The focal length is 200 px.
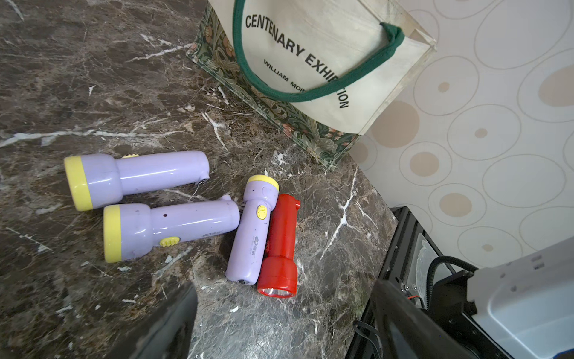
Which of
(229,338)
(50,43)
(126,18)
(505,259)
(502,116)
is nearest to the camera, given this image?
(229,338)

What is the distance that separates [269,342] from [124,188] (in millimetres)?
213

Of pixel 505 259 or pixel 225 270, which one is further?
pixel 505 259

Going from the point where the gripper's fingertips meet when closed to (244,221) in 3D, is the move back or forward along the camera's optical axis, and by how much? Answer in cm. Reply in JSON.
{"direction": "forward", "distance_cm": 14.1}

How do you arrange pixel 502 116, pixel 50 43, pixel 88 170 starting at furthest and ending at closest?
pixel 502 116, pixel 50 43, pixel 88 170

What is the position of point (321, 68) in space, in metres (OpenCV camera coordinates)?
(0.049, -0.134, 0.259)

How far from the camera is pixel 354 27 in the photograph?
22.4 cm

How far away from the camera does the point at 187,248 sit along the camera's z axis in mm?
221

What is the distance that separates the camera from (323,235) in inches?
13.14

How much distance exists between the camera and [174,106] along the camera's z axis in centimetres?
29.2

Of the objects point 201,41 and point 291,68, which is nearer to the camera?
point 291,68

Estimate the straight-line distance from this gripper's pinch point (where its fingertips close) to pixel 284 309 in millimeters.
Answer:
182

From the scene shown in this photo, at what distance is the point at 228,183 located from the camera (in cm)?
28.2

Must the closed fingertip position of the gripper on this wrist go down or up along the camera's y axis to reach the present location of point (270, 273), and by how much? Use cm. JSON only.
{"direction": "down", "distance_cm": 4.6}

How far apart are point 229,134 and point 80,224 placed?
0.657ft

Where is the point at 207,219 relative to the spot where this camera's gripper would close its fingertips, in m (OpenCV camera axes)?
(-0.080, -0.011, 0.116)

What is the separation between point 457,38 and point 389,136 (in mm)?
203

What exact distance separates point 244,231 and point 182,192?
9.0cm

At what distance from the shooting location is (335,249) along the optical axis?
335mm

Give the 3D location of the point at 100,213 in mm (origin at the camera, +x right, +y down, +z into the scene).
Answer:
(-178, 31, 194)

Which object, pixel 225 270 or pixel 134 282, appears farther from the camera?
pixel 225 270

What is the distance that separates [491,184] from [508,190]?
0.03 metres

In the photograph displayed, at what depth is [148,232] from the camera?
17.5 cm

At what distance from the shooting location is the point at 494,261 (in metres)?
0.46

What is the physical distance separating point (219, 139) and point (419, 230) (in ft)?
1.71

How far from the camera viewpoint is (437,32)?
0.38 metres

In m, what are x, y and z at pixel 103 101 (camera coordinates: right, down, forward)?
(-0.218, -0.088, 0.242)
